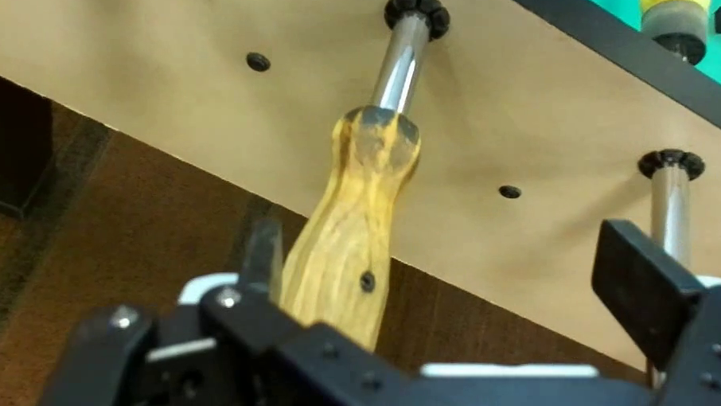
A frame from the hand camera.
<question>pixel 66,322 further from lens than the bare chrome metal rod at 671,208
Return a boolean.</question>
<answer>true</answer>
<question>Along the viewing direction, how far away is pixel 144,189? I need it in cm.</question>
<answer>102.4 cm</answer>
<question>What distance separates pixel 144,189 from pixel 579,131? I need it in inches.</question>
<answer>34.5 in</answer>
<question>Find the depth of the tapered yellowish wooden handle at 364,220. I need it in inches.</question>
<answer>7.6 in</answer>
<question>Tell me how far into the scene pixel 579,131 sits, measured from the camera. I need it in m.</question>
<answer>0.304 m</answer>
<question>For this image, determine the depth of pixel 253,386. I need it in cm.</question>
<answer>10.2 cm</answer>
